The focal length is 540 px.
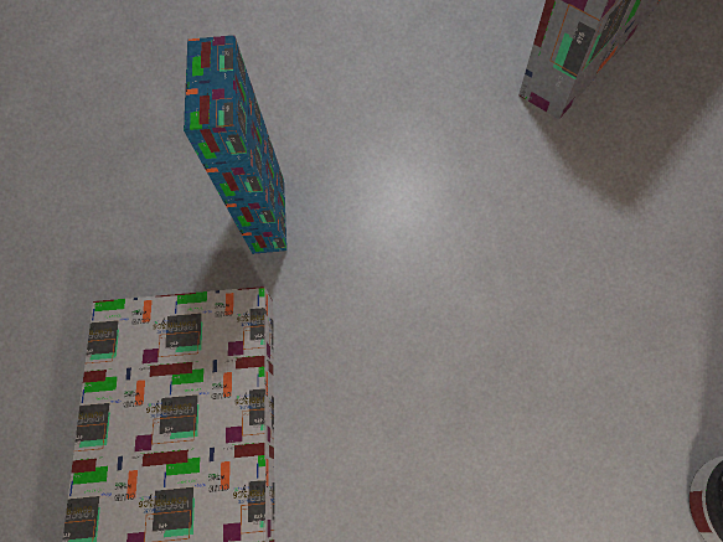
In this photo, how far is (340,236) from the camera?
1.809 ft

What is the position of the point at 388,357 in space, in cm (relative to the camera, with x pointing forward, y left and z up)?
(49.5, -2.5, -8.0)

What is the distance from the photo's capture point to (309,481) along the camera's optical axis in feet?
1.492

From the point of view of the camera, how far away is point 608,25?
0.514 metres

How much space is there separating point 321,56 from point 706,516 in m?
0.600

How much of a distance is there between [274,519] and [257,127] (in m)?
0.325

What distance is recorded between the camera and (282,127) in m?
0.613

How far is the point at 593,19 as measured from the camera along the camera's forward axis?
0.481 meters

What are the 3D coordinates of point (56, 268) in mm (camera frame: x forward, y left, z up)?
(556, 301, 2)

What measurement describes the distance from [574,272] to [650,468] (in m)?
0.188

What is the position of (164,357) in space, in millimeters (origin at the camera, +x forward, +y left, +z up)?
(472, 168, -75)

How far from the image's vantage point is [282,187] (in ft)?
1.843

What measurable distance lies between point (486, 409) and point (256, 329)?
0.215 metres

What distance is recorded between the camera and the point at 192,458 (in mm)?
435

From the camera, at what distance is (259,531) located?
1.340 ft

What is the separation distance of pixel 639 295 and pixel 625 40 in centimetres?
32.0

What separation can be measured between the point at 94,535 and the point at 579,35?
1.935 ft

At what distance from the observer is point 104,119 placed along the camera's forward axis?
0.631 m
